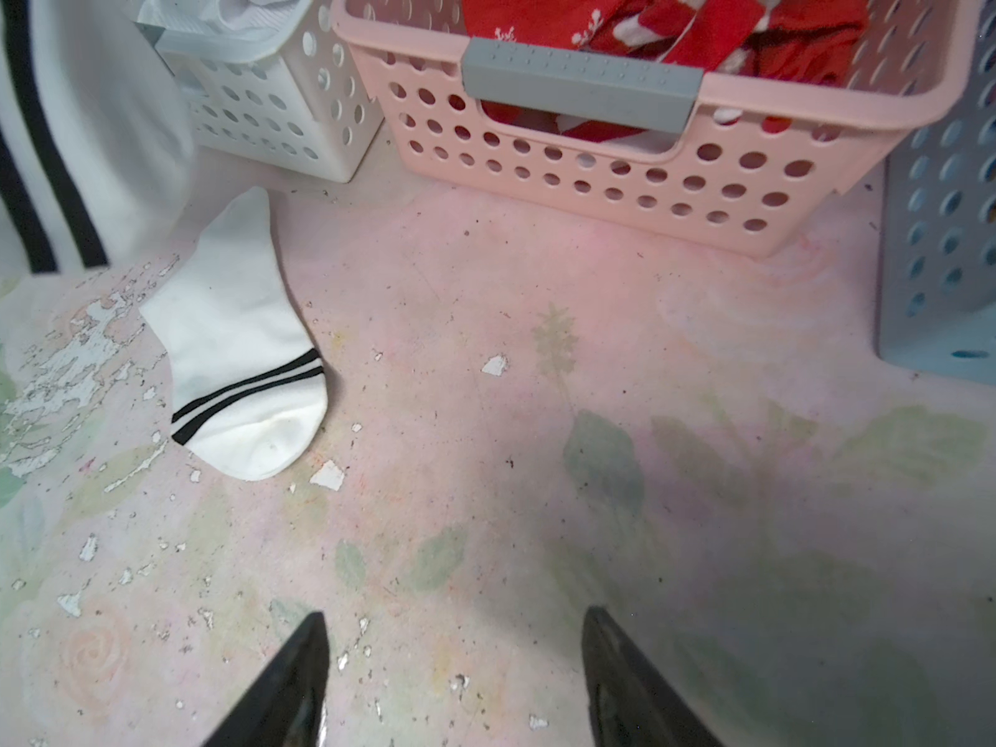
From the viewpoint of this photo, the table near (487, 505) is 7.4 in away.
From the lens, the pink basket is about 8.1 in away.
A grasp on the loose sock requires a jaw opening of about 3.2 in.
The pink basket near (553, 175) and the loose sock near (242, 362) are 7.3 in apart.
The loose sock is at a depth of 9.0 in.
